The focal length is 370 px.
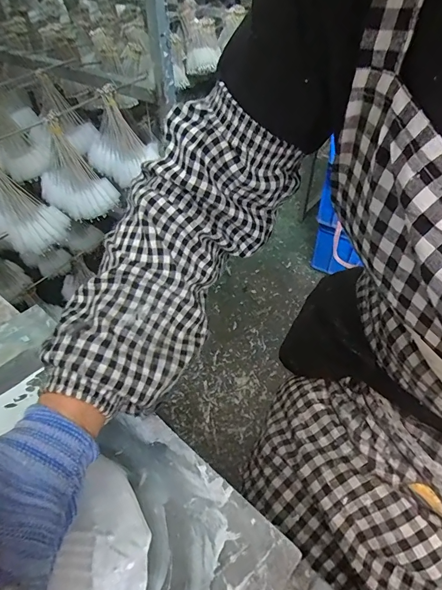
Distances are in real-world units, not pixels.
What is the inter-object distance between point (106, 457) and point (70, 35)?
1174 millimetres

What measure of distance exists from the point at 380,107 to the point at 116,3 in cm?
161.6

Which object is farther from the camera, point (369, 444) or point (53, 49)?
point (53, 49)

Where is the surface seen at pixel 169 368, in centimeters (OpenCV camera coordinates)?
(-3.8, 5.4, 27.2)

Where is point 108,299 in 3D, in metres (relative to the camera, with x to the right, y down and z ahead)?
(-0.082, 0.004, 0.269)

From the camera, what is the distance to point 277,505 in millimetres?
356

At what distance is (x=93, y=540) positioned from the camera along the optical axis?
0.808ft

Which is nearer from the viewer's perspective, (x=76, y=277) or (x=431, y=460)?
(x=431, y=460)

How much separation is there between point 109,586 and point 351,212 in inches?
11.35

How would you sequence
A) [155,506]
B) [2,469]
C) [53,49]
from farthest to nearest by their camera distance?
[53,49], [155,506], [2,469]

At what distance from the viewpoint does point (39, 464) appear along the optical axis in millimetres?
196

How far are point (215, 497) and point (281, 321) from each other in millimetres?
1009

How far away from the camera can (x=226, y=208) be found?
0.30m

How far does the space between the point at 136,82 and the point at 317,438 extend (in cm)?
77.7

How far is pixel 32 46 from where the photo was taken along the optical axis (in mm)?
975

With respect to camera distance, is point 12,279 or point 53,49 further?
point 12,279

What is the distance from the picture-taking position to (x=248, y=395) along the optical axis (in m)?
1.07

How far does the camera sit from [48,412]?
0.737 ft

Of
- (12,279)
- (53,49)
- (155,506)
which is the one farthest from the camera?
(12,279)

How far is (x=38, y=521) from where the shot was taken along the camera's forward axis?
0.17 m

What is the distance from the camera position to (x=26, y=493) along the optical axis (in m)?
0.18

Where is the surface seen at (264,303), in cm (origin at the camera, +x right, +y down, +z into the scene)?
(15.7, 2.9, 131.6)

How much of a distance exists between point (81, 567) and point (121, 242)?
0.23 m
